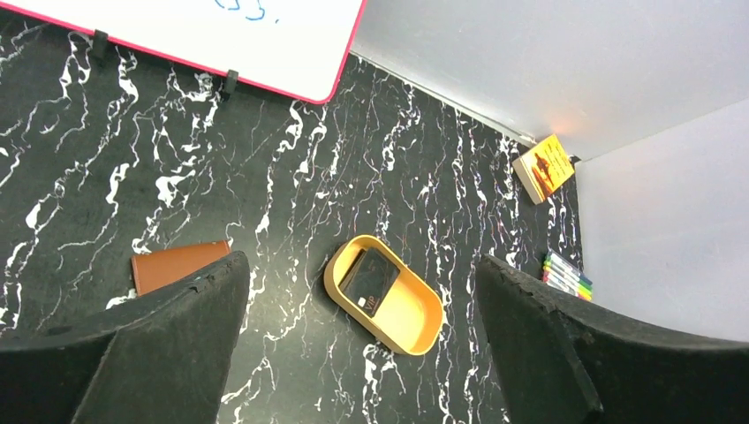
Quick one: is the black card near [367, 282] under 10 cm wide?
Yes.
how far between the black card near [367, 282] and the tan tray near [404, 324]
9.4 cm.
